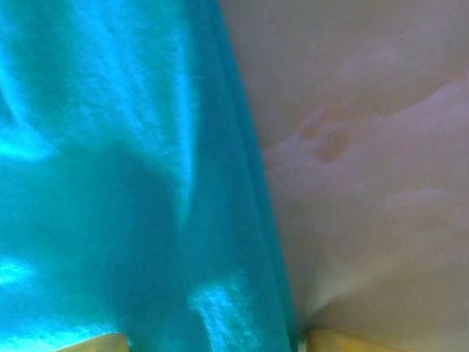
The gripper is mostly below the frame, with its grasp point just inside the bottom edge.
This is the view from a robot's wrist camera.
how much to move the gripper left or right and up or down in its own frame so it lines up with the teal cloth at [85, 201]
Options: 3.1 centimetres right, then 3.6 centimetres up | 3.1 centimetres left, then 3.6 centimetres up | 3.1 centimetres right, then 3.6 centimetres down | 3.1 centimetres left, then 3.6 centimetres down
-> 3.1 centimetres left, then 3.6 centimetres up
